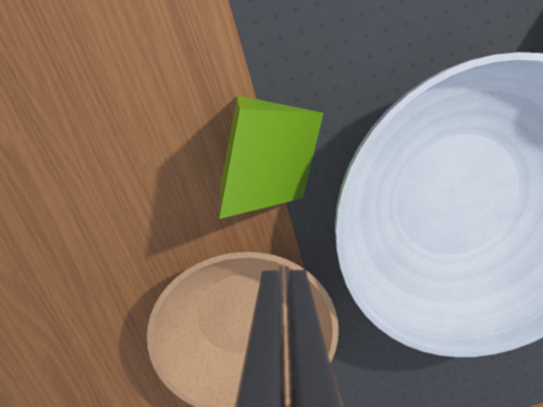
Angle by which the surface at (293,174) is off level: 50°
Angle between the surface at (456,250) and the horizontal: 2°
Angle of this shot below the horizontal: 70°
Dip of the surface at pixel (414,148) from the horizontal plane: 25°
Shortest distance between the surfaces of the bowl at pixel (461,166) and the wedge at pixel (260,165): 2.8 centimetres
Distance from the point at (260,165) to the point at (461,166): 12.0 centimetres
